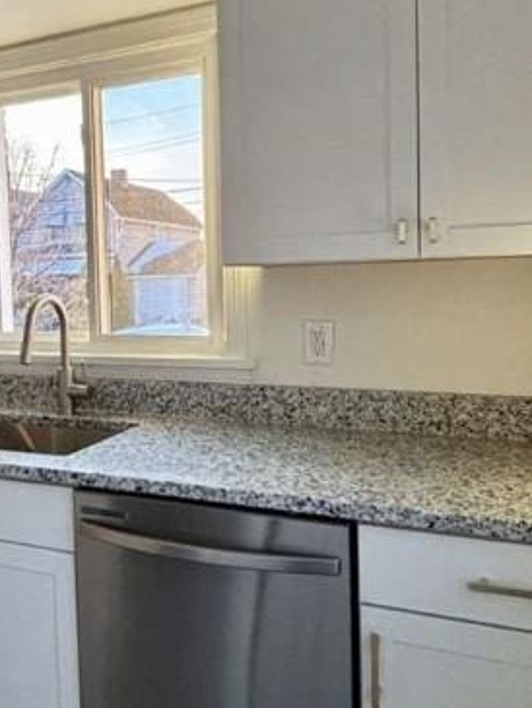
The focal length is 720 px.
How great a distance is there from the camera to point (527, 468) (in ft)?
5.15

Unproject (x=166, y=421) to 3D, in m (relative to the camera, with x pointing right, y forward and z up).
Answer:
(-0.29, 2.02, -0.19)

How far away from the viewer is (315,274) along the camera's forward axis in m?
1.95

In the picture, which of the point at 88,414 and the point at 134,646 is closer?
the point at 134,646

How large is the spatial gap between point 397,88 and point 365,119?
0.28 ft

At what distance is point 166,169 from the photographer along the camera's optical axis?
7.10 feet

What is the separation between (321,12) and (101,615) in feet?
4.59

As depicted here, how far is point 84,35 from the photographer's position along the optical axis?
2.18m

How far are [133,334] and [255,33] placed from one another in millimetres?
992

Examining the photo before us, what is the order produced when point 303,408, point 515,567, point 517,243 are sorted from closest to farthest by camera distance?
1. point 515,567
2. point 517,243
3. point 303,408

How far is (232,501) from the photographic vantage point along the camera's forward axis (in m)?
1.39

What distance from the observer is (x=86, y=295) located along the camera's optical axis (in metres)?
2.29

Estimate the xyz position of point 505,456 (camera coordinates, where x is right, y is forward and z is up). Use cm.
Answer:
(52, 166, -23)

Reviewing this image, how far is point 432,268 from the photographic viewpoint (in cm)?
186

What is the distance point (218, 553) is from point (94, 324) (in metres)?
1.10

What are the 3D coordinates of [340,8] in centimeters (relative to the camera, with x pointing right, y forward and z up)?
(15, 156, 74)

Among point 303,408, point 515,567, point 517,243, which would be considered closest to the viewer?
point 515,567

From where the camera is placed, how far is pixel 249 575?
1.40m

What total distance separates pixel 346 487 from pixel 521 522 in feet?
1.01

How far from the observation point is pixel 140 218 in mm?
2211

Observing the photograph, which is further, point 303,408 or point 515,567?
point 303,408

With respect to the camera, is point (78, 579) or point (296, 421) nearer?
point (78, 579)

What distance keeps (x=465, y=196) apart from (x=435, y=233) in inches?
3.6
